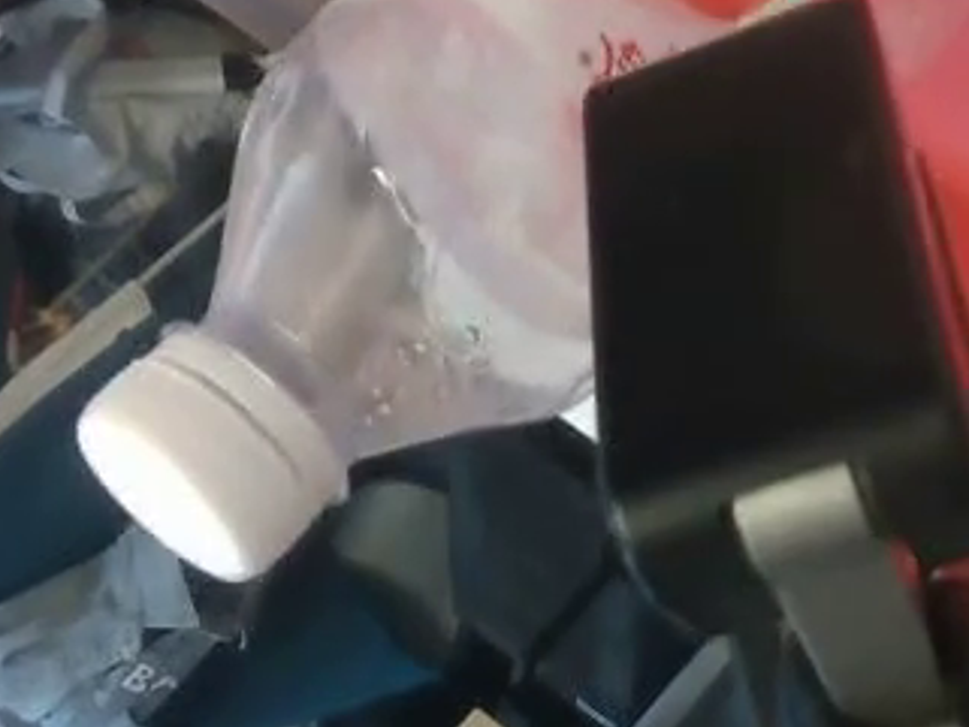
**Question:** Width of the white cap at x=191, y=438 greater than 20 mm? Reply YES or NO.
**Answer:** YES

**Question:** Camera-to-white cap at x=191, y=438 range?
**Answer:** 236 mm

